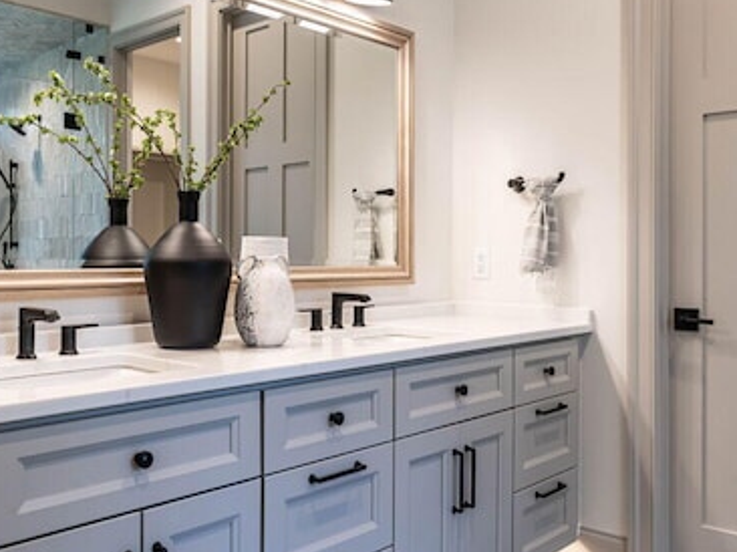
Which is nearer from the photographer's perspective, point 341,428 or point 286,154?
point 341,428

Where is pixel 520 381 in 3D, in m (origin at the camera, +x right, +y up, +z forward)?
(0.44, -0.31, 2.35)

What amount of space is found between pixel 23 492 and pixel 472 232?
2138 millimetres

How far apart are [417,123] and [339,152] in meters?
0.43

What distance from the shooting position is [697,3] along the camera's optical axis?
2.59 m

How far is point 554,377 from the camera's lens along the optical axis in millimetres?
2534

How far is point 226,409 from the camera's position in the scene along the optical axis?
4.83 feet

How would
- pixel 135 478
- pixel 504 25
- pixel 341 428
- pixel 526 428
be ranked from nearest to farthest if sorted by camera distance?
pixel 135 478 → pixel 341 428 → pixel 526 428 → pixel 504 25

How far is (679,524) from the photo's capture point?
268 cm

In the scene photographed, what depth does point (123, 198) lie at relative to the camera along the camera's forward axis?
194 centimetres

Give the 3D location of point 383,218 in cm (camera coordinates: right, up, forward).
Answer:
(5, 21, 278)

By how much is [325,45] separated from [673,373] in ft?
5.18

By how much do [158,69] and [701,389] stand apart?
6.45 ft

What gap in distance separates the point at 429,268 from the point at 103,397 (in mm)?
1862

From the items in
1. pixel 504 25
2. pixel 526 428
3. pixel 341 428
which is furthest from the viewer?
pixel 504 25

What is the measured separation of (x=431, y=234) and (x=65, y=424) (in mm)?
1949

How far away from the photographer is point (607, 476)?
2.71 m

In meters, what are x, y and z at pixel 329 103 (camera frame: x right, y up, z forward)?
(-0.13, 0.58, 2.56)

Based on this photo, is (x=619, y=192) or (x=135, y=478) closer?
(x=135, y=478)

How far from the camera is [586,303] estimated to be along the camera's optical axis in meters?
2.74

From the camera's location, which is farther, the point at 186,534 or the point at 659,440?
the point at 659,440

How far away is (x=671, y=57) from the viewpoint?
264 cm

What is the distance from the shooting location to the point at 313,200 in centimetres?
251
